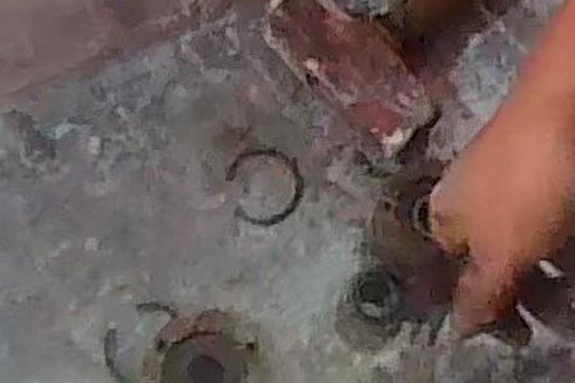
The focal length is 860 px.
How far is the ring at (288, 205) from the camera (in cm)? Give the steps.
Opposite edges: (265, 147), (265, 228)
Real size ≈ 5.0 cm
Apparent size = 228 - 147 = 81 px
Depth = focal length * real size / apparent size = 860 * 5.0 / 81 = 53.1 cm
